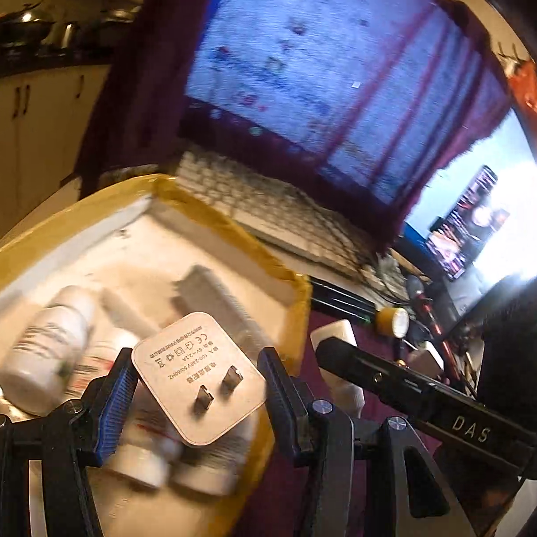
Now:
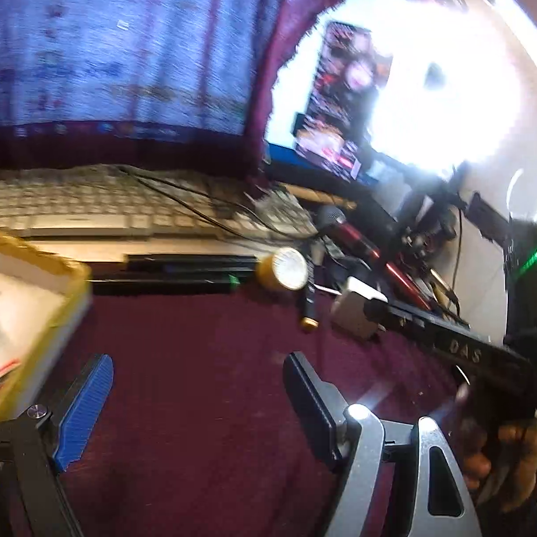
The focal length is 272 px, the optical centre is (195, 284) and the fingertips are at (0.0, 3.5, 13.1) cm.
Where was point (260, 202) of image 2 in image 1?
[382, 261]
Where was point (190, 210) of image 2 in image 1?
[344, 253]
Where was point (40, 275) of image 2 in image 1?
[257, 273]
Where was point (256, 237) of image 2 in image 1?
[374, 287]
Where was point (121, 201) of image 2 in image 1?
[299, 224]
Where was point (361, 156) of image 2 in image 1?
[466, 267]
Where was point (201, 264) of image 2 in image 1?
[347, 298]
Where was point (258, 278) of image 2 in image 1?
[376, 321]
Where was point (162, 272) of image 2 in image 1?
[328, 298]
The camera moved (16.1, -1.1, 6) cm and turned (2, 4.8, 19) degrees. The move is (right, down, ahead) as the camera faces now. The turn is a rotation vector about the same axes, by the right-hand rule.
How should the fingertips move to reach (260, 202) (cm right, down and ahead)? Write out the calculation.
Match in image 1: (382, 261)
Lens distortion: too large to triangulate
Depth ~ 32.6 cm
Right of the camera ~ 8.3 cm
Down from the camera ~ -10.4 cm
Offset = (right, down, depth) - fingertips = (8.3, -10.4, 32.6) - (0.0, 3.5, 13.1) = (8.3, -13.9, 19.5) cm
If I closed now, would that point be between the fingertips? no
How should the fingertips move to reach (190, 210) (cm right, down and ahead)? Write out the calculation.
Match in image 1: (344, 253)
Lens distortion: too large to triangulate
Depth ~ 30.0 cm
Right of the camera = (x - centre x) * depth / focal length = (190 - 195) * 30.0 / 272 = -0.6 cm
Down from the camera = (y - centre y) * depth / focal length = (210 - 284) * 30.0 / 272 = -8.2 cm
Offset = (right, down, depth) - fingertips = (-0.6, -8.2, 30.0) - (0.0, 3.5, 13.1) = (-0.6, -11.7, 16.9) cm
If I closed now, would that point be between the fingertips? no
